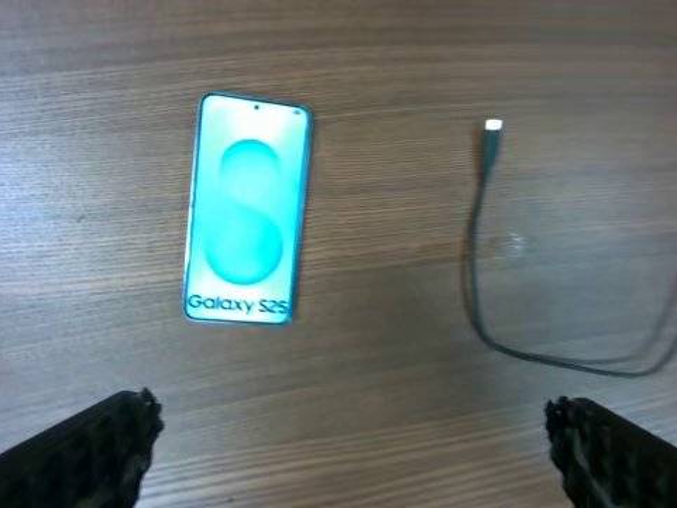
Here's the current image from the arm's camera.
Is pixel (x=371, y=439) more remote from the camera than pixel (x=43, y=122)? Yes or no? yes
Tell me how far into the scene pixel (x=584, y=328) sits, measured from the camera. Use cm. around 36.3 cm
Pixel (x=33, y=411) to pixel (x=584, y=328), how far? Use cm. around 40.1 cm
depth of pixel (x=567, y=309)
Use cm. around 35.8 cm
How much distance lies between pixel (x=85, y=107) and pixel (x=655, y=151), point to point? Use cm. around 42.0 cm
